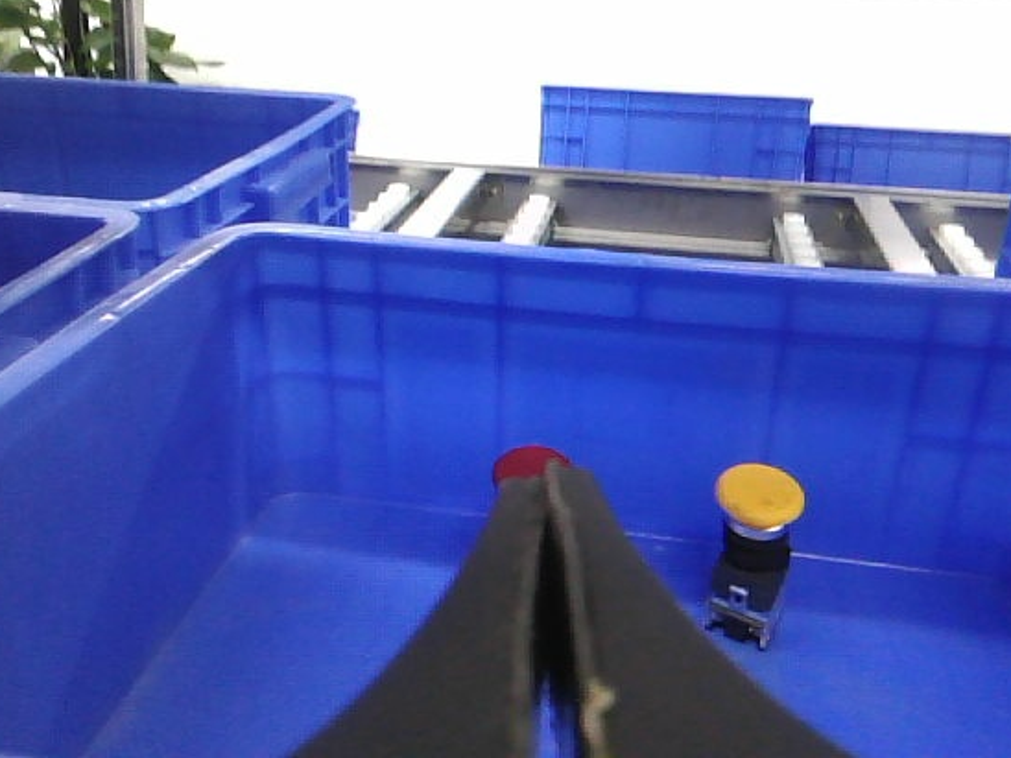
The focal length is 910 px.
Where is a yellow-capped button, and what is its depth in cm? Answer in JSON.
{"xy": [759, 495], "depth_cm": 40.5}
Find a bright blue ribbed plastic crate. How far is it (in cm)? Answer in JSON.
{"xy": [213, 500], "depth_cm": 45.3}
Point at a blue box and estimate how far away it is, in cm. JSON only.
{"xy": [4, 297], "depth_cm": 38.1}
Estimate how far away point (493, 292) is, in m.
0.45
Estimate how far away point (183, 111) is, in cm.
79.4
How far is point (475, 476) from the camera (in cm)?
49.8
